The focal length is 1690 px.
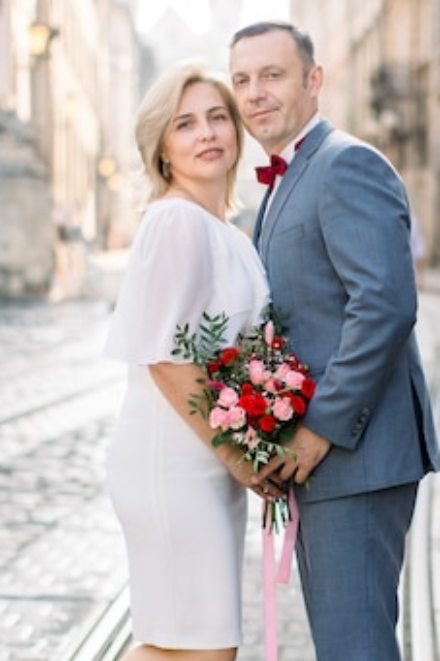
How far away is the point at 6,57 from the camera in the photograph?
30.1 m

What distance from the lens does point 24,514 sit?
847 cm

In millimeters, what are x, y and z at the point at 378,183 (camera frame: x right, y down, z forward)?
(330, -306, 3527)

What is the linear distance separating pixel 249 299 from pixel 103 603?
3.02 metres

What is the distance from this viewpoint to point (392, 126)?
168ft

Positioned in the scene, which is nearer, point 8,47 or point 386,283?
point 386,283

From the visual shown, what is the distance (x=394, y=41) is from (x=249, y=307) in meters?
53.2

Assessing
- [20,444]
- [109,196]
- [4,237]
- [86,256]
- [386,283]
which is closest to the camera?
[386,283]

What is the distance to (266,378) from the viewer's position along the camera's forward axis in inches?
136

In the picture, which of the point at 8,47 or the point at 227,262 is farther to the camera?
the point at 8,47

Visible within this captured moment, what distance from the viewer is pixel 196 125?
3.76 m

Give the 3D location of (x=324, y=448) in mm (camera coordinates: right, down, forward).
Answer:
(218, 247, 3528)

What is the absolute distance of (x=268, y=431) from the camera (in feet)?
11.4

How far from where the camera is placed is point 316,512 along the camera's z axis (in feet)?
11.9

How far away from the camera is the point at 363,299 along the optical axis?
3.44 meters

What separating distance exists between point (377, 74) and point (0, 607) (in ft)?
157

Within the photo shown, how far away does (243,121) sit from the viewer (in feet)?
12.4

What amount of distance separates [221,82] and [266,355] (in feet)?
2.20

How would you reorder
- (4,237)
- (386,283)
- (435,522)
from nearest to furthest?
(386,283) < (435,522) < (4,237)

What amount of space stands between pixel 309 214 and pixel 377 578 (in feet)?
2.60

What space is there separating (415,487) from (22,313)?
71.0 feet

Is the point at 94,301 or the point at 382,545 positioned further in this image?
the point at 94,301

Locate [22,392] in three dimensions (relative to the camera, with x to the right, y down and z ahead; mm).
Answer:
(-1640, 516, 14128)
